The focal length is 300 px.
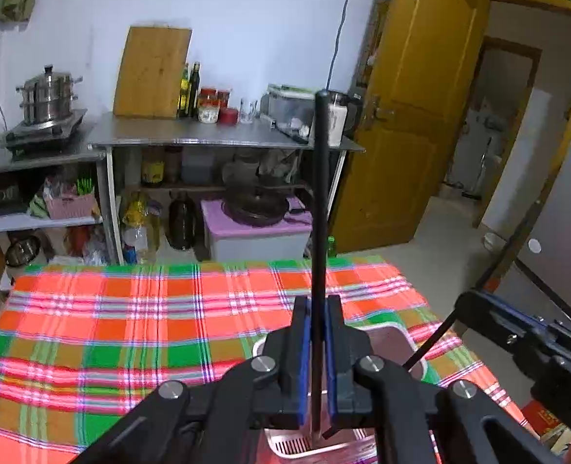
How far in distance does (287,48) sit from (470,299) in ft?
5.215

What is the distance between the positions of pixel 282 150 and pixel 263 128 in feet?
0.722

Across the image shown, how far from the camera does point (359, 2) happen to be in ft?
4.286

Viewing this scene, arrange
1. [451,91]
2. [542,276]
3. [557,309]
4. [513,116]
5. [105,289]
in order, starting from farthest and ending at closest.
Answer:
[513,116], [451,91], [542,276], [557,309], [105,289]

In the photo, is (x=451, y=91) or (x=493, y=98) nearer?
(x=451, y=91)

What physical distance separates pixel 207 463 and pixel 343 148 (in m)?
1.331

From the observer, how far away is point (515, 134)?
2099mm

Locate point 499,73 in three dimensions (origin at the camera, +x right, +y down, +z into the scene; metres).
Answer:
(2.392, -1.830, 2.414)

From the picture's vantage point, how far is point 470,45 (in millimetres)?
1324

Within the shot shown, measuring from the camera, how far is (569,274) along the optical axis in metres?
0.683

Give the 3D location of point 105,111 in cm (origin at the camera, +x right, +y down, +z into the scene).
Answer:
(-88.9, -57.2, 118.4)

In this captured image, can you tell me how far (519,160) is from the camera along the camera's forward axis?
6.932ft

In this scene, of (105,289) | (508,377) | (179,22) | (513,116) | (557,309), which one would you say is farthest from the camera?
(513,116)

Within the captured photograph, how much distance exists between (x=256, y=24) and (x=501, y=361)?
2011mm

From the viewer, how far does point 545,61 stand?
5.185ft

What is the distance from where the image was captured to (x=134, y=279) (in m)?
0.447

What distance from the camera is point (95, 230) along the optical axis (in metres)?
1.173

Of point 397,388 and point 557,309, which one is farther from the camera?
point 557,309

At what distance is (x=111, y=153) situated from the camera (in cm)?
92.3

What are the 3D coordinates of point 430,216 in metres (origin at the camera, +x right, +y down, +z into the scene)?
(1.390, -0.146, 2.648)

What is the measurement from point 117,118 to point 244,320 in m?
1.183

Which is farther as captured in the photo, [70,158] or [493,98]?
[493,98]

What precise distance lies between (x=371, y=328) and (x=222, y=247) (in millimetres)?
1108
